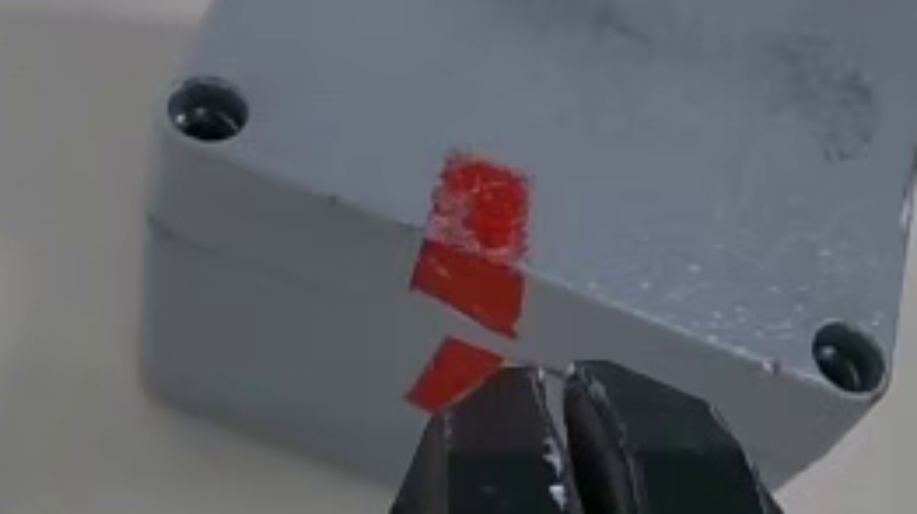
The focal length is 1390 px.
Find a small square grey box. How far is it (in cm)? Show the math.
Position in the image: (558, 78)
Edges: (205, 30), (900, 278)
Apparent size = sqrt((900 - 205)**2 + (278 - 30)**2) = 738 px
Physical size ~ 7.0 cm
Depth = focal length * physical size / apparent size = 1390 * 7.0 / 738 = 13.2 cm
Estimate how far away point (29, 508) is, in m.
0.151
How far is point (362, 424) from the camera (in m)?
0.152
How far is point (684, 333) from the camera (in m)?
0.124
